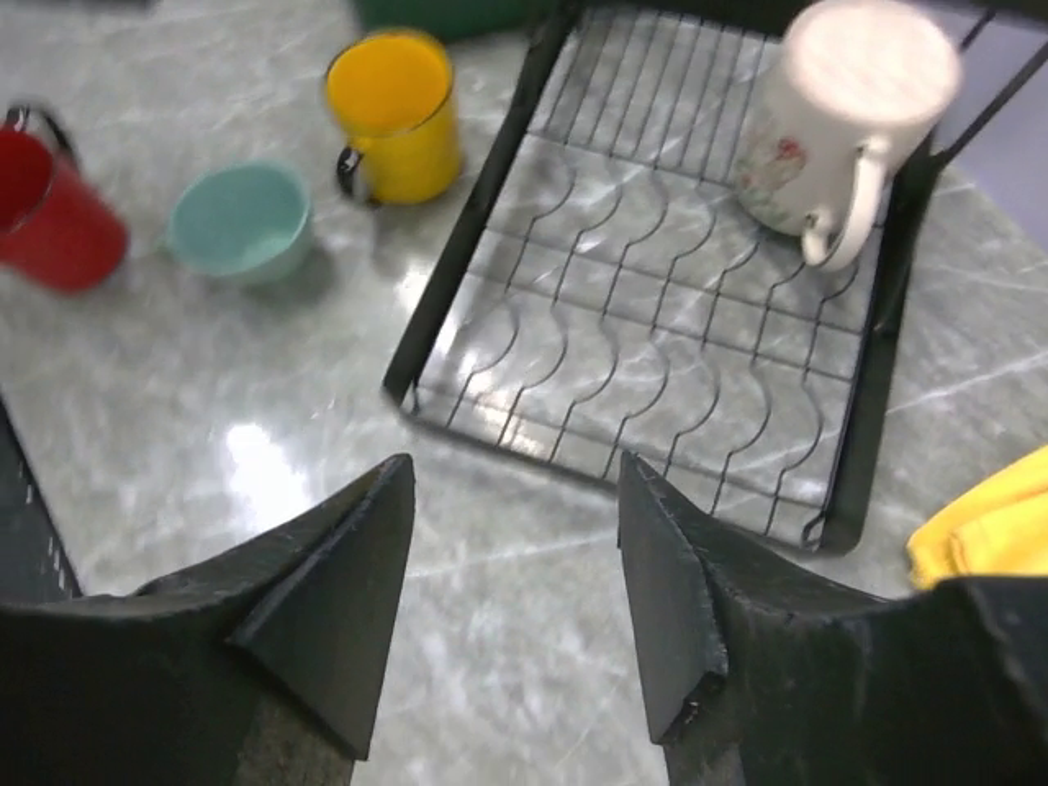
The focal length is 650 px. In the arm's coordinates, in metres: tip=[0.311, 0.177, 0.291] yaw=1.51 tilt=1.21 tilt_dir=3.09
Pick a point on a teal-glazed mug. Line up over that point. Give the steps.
Teal-glazed mug: pixel (238, 228)
Going straight down, the gripper lands at: (538, 563)
Gap right in the picture: about -0.223 m
Gap up in the picture: about 0.237 m
Picture right, in the arm's axes = (cos(yaw), sin(yaw)) = (cos(1.51), sin(1.51)) = (0.061, 0.998)
Picture up, in the arm's axes = (-sin(yaw), cos(yaw)) = (-0.998, 0.061)
Move = gap right * picture right + gap up * picture up = -0.223 * (0.061, 0.998) + 0.237 * (-0.998, 0.061) = (-0.250, -0.208) m
Target = tip + move = (0.311, 0.177) + (-0.250, -0.208) = (0.061, -0.031) m
Distance to move = sqrt((-0.250)^2 + (-0.208)^2) = 0.325 m
Lined up before the move (within 0.02 m)? 0.325 >= 0.02, so no
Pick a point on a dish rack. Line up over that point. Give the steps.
Dish rack: pixel (606, 311)
Going straight down, the gripper lands at: (538, 563)
Gap right in the picture: about 0.048 m
Gap up in the picture: about 0.177 m
Picture right, in the arm's axes = (cos(yaw), sin(yaw)) = (cos(1.51), sin(1.51)) = (0.061, 0.998)
Picture up, in the arm's axes = (-sin(yaw), cos(yaw)) = (-0.998, 0.061)
Move = gap right * picture right + gap up * picture up = 0.048 * (0.061, 0.998) + 0.177 * (-0.998, 0.061) = (-0.174, 0.059) m
Target = tip + move = (0.311, 0.177) + (-0.174, 0.059) = (0.137, 0.236) m
Distance to move = sqrt((-0.174)^2 + 0.059^2) = 0.184 m
Lined up before the move (within 0.02 m)? 0.184 >= 0.02, so no
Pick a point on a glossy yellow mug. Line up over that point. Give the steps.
Glossy yellow mug: pixel (390, 82)
Going straight down, the gripper lands at: (538, 563)
Gap right in the picture: about -0.110 m
Gap up in the picture: about 0.335 m
Picture right, in the arm's axes = (cos(yaw), sin(yaw)) = (cos(1.51), sin(1.51)) = (0.061, 0.998)
Picture up, in the arm's axes = (-sin(yaw), cos(yaw)) = (-0.998, 0.061)
Move = gap right * picture right + gap up * picture up = -0.110 * (0.061, 0.998) + 0.335 * (-0.998, 0.061) = (-0.341, -0.089) m
Target = tip + move = (0.311, 0.177) + (-0.341, -0.089) = (-0.030, 0.088) m
Distance to move = sqrt((-0.341)^2 + (-0.089)^2) = 0.352 m
Lined up before the move (within 0.02 m)? 0.352 >= 0.02, so no
